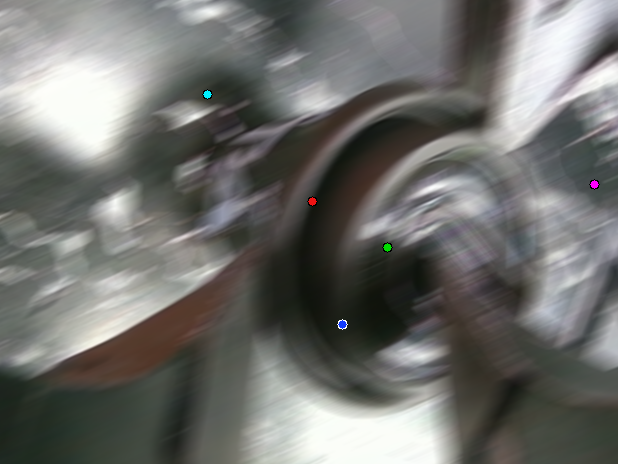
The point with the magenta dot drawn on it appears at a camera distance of 14 inches.
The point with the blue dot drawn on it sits 5 inches from the camera.
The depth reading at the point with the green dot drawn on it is 5 inches.
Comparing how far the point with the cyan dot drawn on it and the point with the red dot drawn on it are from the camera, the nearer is the point with the red dot drawn on it.
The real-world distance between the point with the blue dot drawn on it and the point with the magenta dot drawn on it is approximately 11 inches.
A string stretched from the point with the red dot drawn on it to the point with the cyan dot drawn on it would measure 4 inches.
